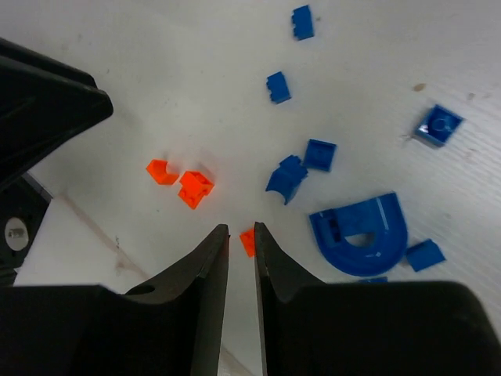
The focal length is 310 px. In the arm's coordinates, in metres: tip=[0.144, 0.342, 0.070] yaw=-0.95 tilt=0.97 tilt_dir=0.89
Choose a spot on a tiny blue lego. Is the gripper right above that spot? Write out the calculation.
Tiny blue lego: pixel (439, 124)
Spot straight below the gripper: (272, 224)
Error right in the picture ~ 0.092 m
Error up in the picture ~ 0.051 m
Picture right, in the arm's axes = (cos(yaw), sin(yaw)) = (cos(-0.95), sin(-0.95)) = (0.582, -0.813)
Picture up, in the arm's axes = (-sin(yaw), cos(yaw)) = (0.813, 0.582)
Move = error right * picture right + error up * picture up = 0.092 * (0.582, -0.813) + 0.051 * (0.813, 0.582) = (0.095, -0.045) m
Target = tip + move = (0.144, 0.342) + (0.095, -0.045) = (0.239, 0.297) m
Distance to move = sqrt(0.095**2 + (-0.045)**2) = 0.105 m
Lined up (within 0.02 m)? 0.105 >= 0.02, so no
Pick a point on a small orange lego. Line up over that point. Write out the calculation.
Small orange lego: pixel (197, 187)
Spot straight below the gripper: (272, 224)
Error right in the picture ~ -0.046 m
Error up in the picture ~ 0.025 m
Picture right, in the arm's axes = (cos(yaw), sin(yaw)) = (cos(-0.95), sin(-0.95)) = (0.582, -0.813)
Picture up, in the arm's axes = (-sin(yaw), cos(yaw)) = (0.813, 0.582)
Move = error right * picture right + error up * picture up = -0.046 * (0.582, -0.813) + 0.025 * (0.813, 0.582) = (-0.006, 0.052) m
Target = tip + move = (0.144, 0.342) + (-0.006, 0.052) = (0.138, 0.394) m
Distance to move = sqrt((-0.006)**2 + 0.052**2) = 0.052 m
Already lined up (within 0.02 m)? 0.052 >= 0.02, so no
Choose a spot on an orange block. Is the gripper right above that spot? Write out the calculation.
Orange block: pixel (157, 168)
Spot straight below the gripper: (272, 224)
Error right in the picture ~ -0.079 m
Error up in the picture ~ 0.039 m
Picture right, in the arm's axes = (cos(yaw), sin(yaw)) = (cos(-0.95), sin(-0.95)) = (0.582, -0.813)
Picture up, in the arm's axes = (-sin(yaw), cos(yaw)) = (0.813, 0.582)
Move = error right * picture right + error up * picture up = -0.079 * (0.582, -0.813) + 0.039 * (0.813, 0.582) = (-0.014, 0.087) m
Target = tip + move = (0.144, 0.342) + (-0.014, 0.087) = (0.130, 0.429) m
Distance to move = sqrt((-0.014)**2 + 0.087**2) = 0.088 m
Lined up (within 0.02 m)? 0.088 >= 0.02, so no
